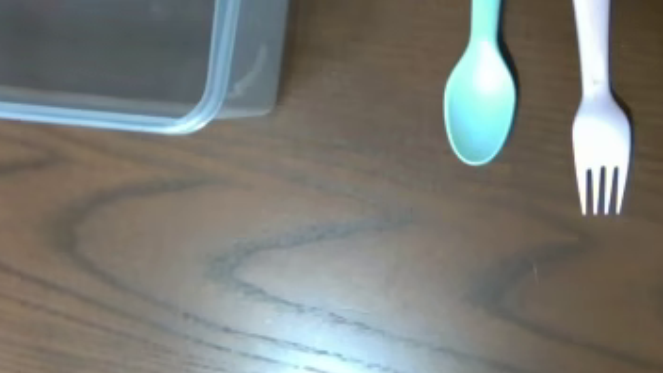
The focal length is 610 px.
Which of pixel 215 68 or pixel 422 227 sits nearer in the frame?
pixel 215 68

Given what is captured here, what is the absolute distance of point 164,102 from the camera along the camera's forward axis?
331 mm

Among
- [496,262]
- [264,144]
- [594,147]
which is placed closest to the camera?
[594,147]

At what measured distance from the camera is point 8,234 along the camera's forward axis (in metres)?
0.361

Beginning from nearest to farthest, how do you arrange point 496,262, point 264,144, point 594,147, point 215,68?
point 215,68 < point 594,147 < point 496,262 < point 264,144

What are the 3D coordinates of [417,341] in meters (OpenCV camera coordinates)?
(0.045, 0.080, 0.309)

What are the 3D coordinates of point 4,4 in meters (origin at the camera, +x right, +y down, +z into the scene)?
(-0.176, -0.098, 0.349)

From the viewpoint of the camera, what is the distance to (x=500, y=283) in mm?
297

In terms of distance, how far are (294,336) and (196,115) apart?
16.1cm

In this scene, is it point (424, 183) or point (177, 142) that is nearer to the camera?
point (424, 183)

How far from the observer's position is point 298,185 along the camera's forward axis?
1.044ft

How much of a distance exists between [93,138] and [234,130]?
8.1 cm

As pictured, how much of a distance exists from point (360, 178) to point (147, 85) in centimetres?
12.3

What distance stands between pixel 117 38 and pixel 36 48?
0.048 m

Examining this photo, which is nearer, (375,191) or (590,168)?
(590,168)

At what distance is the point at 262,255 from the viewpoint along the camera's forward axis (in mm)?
326

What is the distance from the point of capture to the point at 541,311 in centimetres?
29.3

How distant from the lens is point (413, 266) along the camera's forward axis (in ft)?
1.008

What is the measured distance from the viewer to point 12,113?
0.217 m

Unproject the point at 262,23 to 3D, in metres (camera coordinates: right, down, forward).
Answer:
(-0.034, -0.082, 0.317)

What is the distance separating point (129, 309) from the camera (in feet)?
1.137

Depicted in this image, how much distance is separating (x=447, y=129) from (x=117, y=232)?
0.617ft

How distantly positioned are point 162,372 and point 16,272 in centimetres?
10.4
